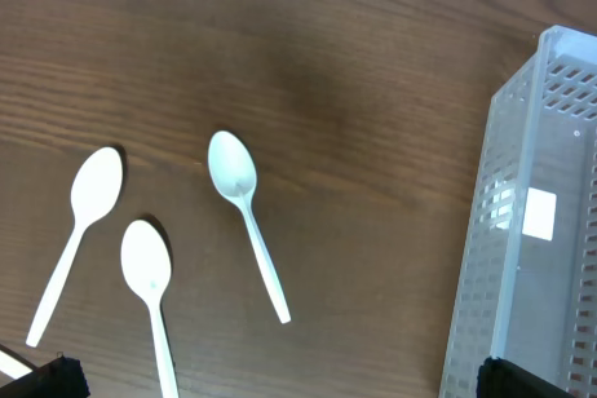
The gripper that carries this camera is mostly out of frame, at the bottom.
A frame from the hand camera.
Estimate how far the white plastic spoon at (x=97, y=182) sits to the left or right of the gripper tips. Give it in cm.
Left by 14.9 centimeters

How much reach is still needed along the approach axis to get level with the white perforated container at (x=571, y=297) (cm)?
24.0 centimeters

Say whether the white perforated container is left of the gripper.
No

Project the fingertip-to-white plastic spoon at (x=97, y=182) vector onto the approach axis: how long is it (cm)?
25.8 centimeters

